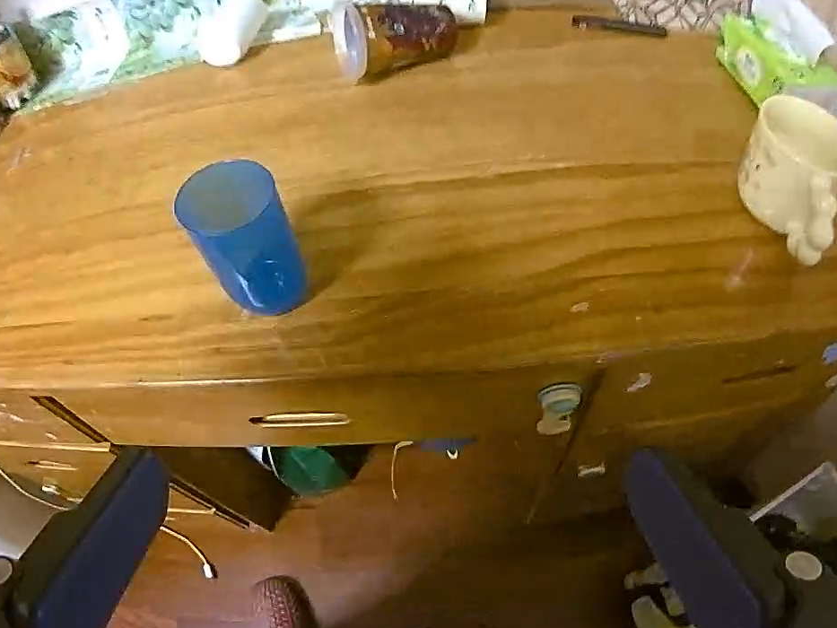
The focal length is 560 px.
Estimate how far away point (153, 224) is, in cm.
47.1
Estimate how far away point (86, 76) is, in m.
0.68
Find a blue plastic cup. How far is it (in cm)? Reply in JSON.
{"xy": [230, 212], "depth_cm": 32.1}
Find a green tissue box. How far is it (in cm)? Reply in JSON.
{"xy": [758, 62], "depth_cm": 44.1}
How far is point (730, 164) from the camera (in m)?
0.43
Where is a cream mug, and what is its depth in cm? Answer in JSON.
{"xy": [797, 163], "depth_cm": 32.2}
